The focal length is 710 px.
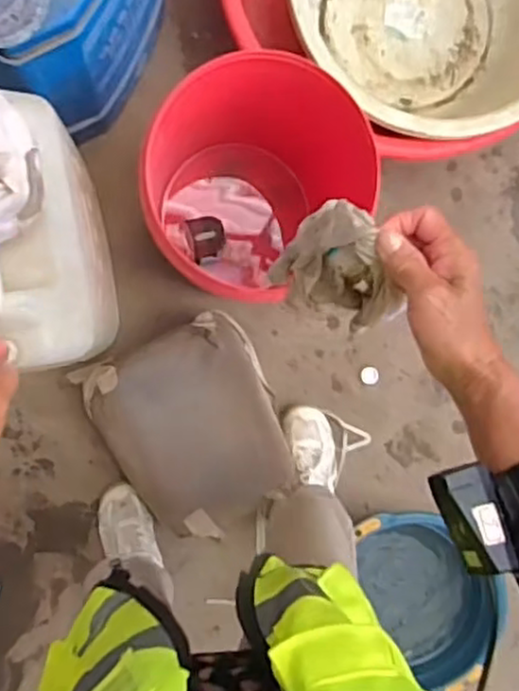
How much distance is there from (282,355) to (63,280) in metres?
0.55

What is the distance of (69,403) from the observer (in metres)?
1.27

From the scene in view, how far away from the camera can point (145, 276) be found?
129.3cm

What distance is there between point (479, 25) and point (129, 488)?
106.0 centimetres

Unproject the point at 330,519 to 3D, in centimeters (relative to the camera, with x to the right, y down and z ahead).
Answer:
(9.2, 22.5, 90.7)

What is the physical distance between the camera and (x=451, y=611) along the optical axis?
1.28 metres

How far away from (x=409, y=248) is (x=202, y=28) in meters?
1.01

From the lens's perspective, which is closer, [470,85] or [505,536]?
[505,536]

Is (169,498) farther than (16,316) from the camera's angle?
Yes

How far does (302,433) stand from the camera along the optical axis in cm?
126.7

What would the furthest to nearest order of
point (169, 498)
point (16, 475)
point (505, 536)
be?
point (16, 475) > point (169, 498) > point (505, 536)

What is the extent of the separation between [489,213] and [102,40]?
0.78 meters

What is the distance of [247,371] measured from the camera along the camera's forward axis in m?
1.20

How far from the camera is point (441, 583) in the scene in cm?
128.3

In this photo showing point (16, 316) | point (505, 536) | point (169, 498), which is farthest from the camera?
point (169, 498)

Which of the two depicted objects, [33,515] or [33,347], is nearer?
[33,347]

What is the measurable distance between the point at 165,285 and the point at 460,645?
85.3 centimetres

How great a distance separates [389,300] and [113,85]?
0.78 m

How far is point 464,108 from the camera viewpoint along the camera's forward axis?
132.4cm

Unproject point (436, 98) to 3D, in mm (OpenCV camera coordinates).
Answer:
(324, -451, 1346)

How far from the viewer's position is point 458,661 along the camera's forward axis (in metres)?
1.28

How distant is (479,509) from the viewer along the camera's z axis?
0.44 metres

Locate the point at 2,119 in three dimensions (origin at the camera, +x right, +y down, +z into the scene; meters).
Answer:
(-0.286, -0.250, 0.790)
